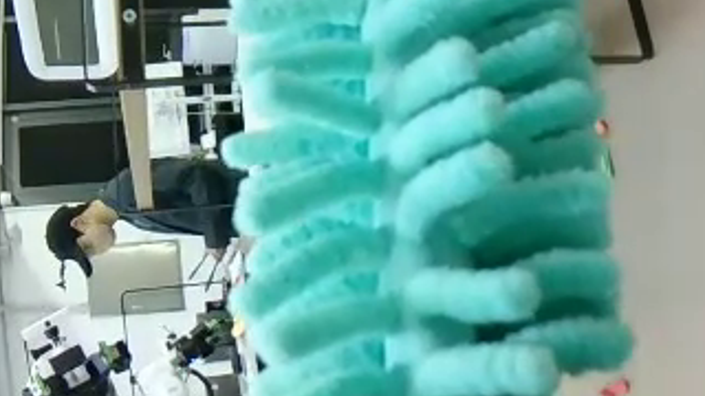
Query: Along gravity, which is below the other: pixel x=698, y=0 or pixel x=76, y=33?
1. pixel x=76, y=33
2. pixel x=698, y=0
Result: 2
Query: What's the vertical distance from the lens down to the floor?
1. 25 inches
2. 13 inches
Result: 2
